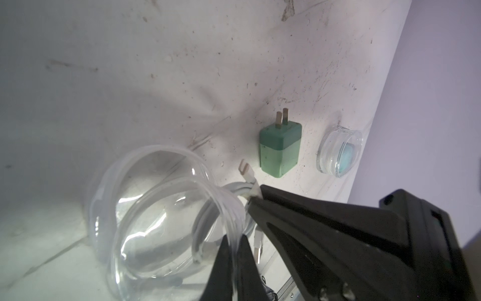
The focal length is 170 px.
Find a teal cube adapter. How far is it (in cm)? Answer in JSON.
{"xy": [279, 138], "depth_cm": 15.5}
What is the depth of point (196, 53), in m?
0.11
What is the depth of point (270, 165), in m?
0.17
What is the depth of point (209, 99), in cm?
12.1
